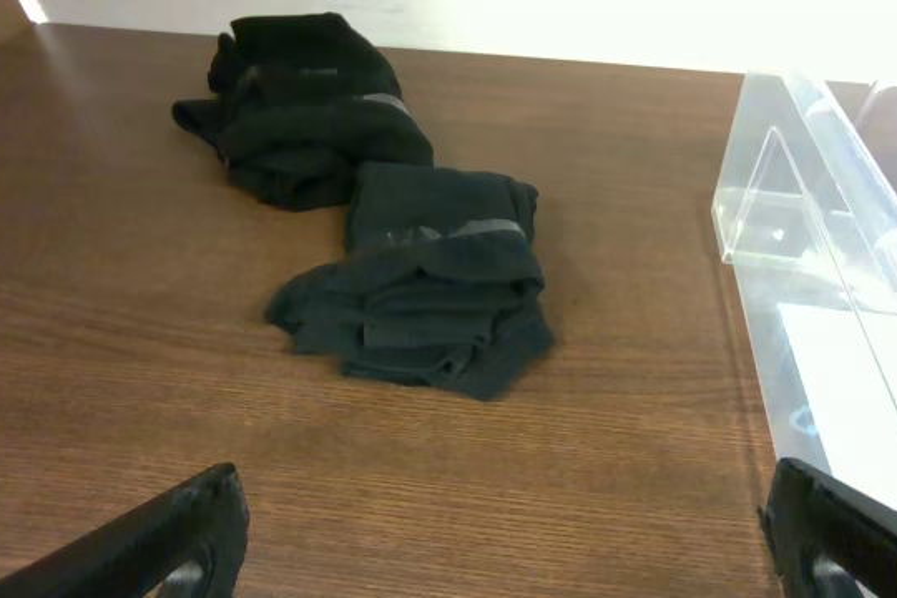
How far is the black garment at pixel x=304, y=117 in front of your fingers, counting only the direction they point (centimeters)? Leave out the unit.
29.6

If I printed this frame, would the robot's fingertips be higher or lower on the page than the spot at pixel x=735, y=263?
lower

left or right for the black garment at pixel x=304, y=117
left

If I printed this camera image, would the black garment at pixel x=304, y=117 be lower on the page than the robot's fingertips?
no

